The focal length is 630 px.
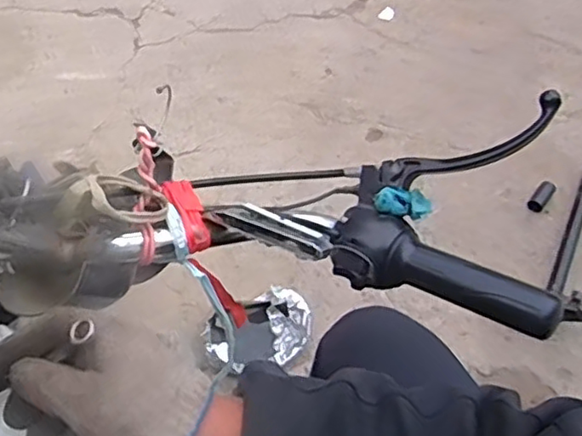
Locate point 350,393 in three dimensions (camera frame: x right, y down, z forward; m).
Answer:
(0.036, 0.108, 0.406)

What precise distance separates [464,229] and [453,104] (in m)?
0.289

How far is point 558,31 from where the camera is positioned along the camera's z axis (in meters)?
1.452

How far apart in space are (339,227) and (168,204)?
13.3 centimetres

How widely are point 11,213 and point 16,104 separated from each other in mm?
952

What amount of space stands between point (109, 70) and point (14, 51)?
227 millimetres

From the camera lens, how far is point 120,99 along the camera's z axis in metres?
1.255

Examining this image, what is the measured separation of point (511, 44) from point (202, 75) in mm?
679

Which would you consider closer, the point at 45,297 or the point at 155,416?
the point at 155,416

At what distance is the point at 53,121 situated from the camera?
1228 millimetres

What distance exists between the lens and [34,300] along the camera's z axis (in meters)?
0.492

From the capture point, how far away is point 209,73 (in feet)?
4.303

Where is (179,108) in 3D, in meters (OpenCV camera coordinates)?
(-0.230, -0.226, 1.268)

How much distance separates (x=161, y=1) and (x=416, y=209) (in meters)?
1.123

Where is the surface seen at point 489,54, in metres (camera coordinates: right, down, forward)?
(0.427, -0.357, 1.384)

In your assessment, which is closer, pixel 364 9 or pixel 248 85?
pixel 248 85

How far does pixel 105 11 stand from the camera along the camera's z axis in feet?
4.554

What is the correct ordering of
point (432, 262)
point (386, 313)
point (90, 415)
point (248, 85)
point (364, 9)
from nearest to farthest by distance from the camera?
point (90, 415) → point (432, 262) → point (386, 313) → point (248, 85) → point (364, 9)

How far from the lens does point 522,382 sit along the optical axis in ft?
3.489

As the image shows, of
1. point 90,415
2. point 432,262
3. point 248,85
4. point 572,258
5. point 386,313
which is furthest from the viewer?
point 248,85

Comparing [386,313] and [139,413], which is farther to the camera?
[386,313]

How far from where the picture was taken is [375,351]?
0.629 meters

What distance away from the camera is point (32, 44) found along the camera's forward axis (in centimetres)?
132.9
